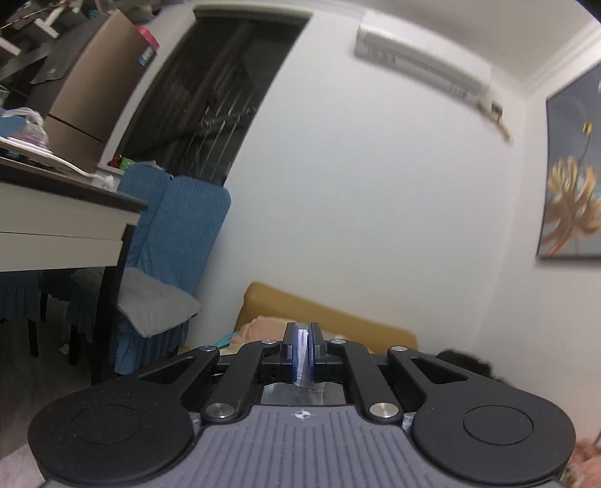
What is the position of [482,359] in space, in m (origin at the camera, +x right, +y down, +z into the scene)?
(0.904, 0.507, 1.137)

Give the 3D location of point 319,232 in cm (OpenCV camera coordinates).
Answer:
(7.6, -12.2, 128.0)

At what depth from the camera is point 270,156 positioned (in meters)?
1.309

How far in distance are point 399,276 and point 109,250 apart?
3.787 ft

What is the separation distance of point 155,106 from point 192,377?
6.498 feet

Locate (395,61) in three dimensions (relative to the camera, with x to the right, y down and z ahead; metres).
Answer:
(0.527, -1.136, 1.241)

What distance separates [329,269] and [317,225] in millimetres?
208

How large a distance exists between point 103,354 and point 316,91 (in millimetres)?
1518

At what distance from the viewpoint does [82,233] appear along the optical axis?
1.575 feet

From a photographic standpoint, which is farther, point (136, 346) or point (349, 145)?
point (349, 145)

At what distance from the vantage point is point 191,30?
1.460m

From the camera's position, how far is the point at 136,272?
103.8cm

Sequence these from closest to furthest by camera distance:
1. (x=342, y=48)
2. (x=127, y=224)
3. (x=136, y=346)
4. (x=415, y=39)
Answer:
(x=127, y=224) → (x=136, y=346) → (x=415, y=39) → (x=342, y=48)

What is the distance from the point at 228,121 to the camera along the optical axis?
4.650 ft

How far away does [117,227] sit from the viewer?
0.605 metres

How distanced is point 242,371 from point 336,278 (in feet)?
3.942

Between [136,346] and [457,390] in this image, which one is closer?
[457,390]

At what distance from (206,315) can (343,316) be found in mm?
661

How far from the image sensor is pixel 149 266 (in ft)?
3.678

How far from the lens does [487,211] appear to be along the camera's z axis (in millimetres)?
1215

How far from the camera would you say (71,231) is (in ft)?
1.457

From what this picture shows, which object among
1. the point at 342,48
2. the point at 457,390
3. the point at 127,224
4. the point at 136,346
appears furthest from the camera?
the point at 342,48

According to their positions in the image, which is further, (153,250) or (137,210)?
(153,250)
